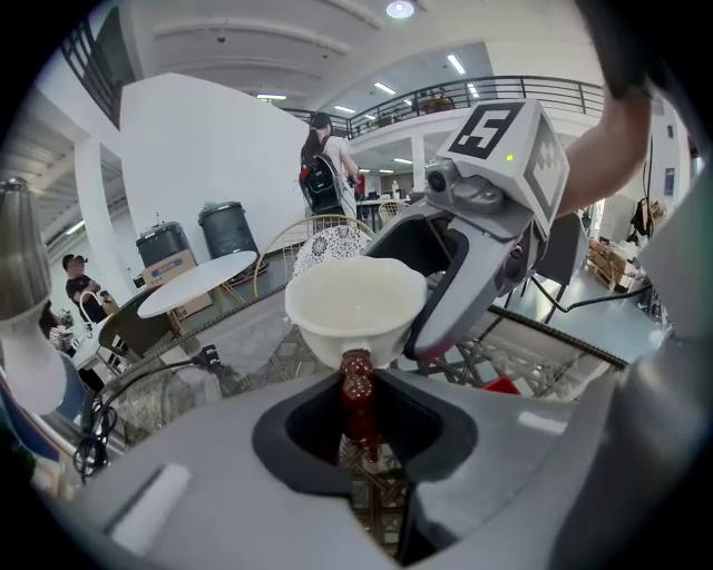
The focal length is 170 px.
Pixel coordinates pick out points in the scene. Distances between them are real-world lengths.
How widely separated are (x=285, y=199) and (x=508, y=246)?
3287 millimetres

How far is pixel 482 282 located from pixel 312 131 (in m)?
1.577

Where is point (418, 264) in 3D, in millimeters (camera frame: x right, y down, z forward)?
(68, -25, 187)

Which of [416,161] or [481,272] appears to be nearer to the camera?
[481,272]

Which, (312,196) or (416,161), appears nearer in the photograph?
(312,196)

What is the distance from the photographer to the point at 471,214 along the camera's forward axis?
0.320 ft

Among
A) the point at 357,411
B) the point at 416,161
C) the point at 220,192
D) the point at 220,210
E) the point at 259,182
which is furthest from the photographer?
the point at 416,161

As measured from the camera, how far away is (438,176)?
0.106m

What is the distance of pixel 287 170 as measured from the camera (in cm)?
251.9

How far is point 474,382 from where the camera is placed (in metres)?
0.137

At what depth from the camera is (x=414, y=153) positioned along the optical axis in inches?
136.23

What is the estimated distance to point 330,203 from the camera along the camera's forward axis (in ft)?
4.075

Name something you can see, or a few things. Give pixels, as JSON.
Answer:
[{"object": "cup", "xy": [357, 306]}]

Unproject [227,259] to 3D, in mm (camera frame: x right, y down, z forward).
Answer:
(-554, -109, 601)

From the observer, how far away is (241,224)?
1.816 meters

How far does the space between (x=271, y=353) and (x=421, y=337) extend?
0.593ft

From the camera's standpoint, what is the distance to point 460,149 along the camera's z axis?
0.094 m

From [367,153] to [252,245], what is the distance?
191.60 inches
